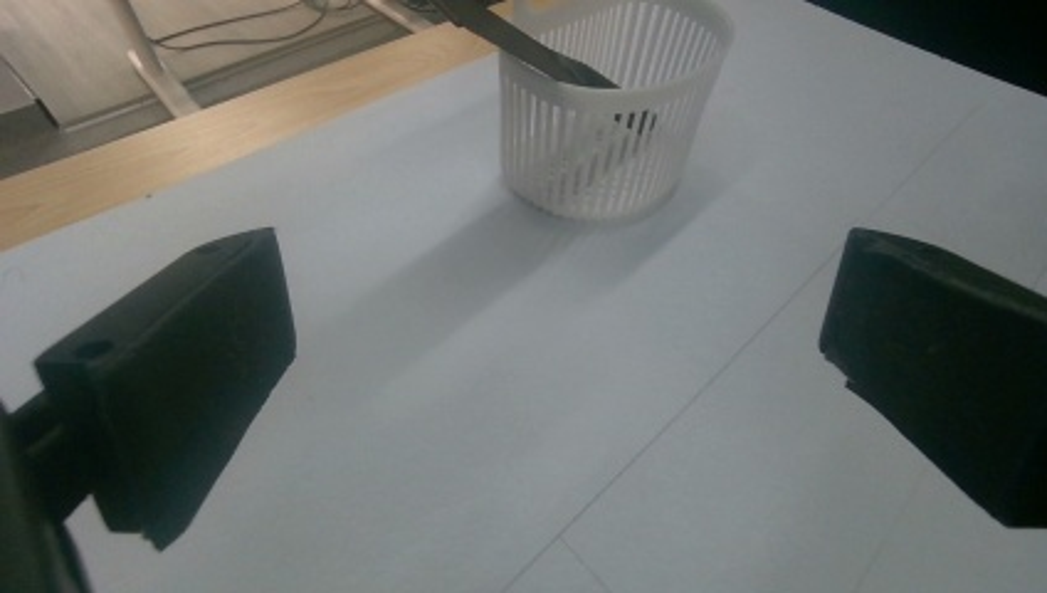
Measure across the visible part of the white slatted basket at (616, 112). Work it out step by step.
Actual size ≈ 11.2 cm
Edge pixels: (500, 111), (704, 111)
Size in the image = 704 − 500 = 204 px
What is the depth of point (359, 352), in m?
0.260
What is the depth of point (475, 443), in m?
0.235
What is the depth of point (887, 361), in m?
0.077
